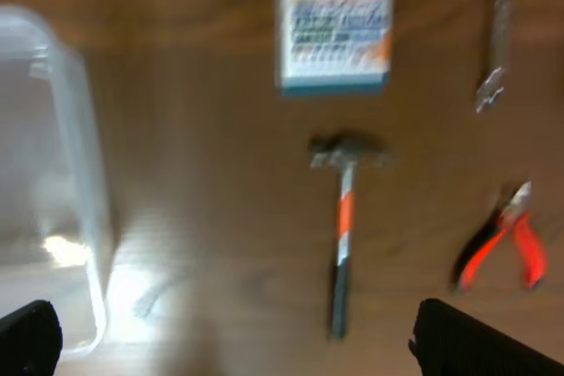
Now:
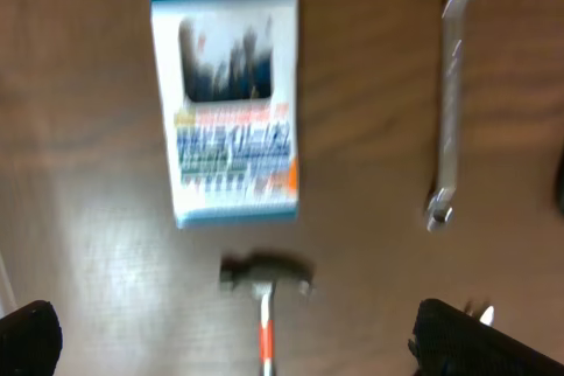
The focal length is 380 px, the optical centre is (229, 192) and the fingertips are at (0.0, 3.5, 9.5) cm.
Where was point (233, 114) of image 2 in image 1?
out of view
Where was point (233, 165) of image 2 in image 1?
[338, 36]
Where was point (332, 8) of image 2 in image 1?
out of view
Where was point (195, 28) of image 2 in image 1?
out of view
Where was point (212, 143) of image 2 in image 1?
[322, 15]
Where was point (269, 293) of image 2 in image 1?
[354, 164]
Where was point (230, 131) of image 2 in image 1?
[338, 4]
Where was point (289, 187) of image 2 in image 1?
[382, 58]
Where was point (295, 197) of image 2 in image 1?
[386, 68]
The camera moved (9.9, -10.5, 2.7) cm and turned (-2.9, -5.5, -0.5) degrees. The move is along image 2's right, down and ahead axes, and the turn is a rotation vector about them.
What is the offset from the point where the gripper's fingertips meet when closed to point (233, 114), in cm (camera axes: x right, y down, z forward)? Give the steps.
Same point in image 1: out of view, so can't triangulate
Depth by eye ~ 21.0 cm
Right of the camera = (x - centre x) * depth / focal length = (233 - 229) * 21.0 / 380 = 0.2 cm
Down from the camera = (y - centre y) * depth / focal length = (114 - 192) * 21.0 / 380 = -4.3 cm
Offset = (right, down, depth) - fingertips = (0.2, -4.3, 21.0) - (0.0, 3.5, 9.5) = (0.2, -7.8, 11.5) cm
Would the fingertips close on that exact spot? no
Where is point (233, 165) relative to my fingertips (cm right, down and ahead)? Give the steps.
Same point in image 1: (338, 36)
Lens distortion: small
With the camera's turn undone = (338, 36) rotated by (2.9, 5.5, 0.5) degrees = (383, 8)
Parallax in y = 8 - 165 = -157 px
Pixels from centre = 8 - 192 = -184 px
Depth = (focal length * move down - pixels from centre * move ahead) / parallax = (380 * (-10.5) - (-184) * 2.7) / (-157) = (-3990 - (-496.8)) / (-157) = -3493.2 / (-157) = 22.2 cm
Right of the camera = (x - centre x) * depth / focal length = (233 - 229) * 22.2 / 380 = 0.2 cm
Down from the camera = (y - centre y) * depth / focal length = (165 - 192) * 22.2 / 380 = -1.6 cm
Offset = (right, down, depth) - fingertips = (0.2, -1.6, 22.2) - (0.0, 3.5, 9.5) = (0.2, -5.1, 12.7) cm
Would the fingertips close on that exact spot? no
